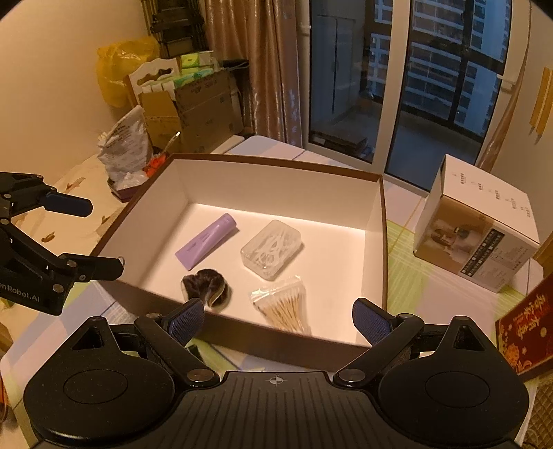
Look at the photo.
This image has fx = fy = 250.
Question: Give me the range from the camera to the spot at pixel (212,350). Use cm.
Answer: 30.9

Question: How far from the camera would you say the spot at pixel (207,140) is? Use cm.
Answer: 120.3

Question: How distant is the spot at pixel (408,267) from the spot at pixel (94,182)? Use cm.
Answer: 142.4

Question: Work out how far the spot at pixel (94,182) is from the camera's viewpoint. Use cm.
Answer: 109.9

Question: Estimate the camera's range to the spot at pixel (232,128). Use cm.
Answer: 136.1

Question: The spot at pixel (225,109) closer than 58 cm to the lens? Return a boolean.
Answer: False

